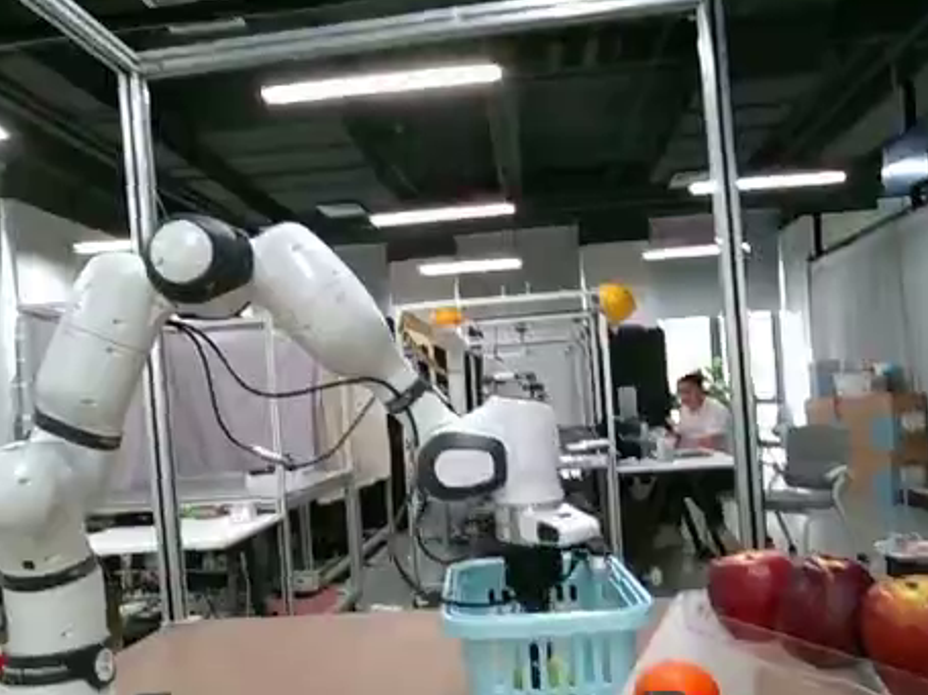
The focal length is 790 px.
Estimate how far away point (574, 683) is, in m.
0.83
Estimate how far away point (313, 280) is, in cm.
92.9
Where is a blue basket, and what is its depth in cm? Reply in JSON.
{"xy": [545, 673], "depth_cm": 83.0}
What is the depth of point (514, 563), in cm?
97.4
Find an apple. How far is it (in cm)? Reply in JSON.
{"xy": [820, 598], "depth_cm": 58.7}
